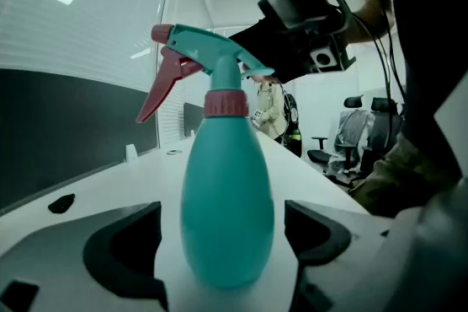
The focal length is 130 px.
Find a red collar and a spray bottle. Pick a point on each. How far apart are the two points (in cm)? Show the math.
Red collar: at (227, 104), depth ≈ 8.9 cm
Spray bottle: at (227, 202), depth ≈ 7.4 cm
Gap across the image ≈ 6.5 cm
Depth gap = 8.9 - 7.4 = 1.5 cm
Straight-line distance = √(gap across the image² + depth gap²) = √(6.5² + 1.5²) = 6.7 cm
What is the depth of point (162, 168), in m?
0.334
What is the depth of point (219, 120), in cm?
8.9
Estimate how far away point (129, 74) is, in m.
0.370
